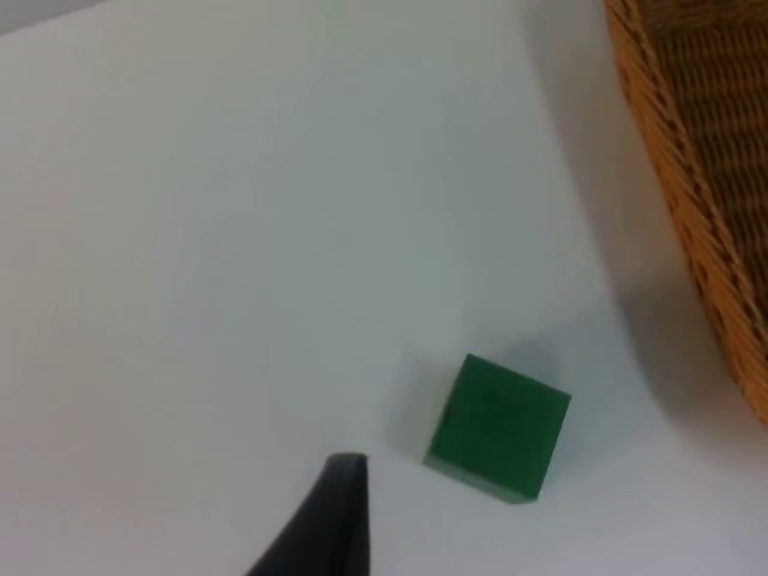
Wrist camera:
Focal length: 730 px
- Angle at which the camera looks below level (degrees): 69
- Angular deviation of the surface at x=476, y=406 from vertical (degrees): 89
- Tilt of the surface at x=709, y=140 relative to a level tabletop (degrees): 0
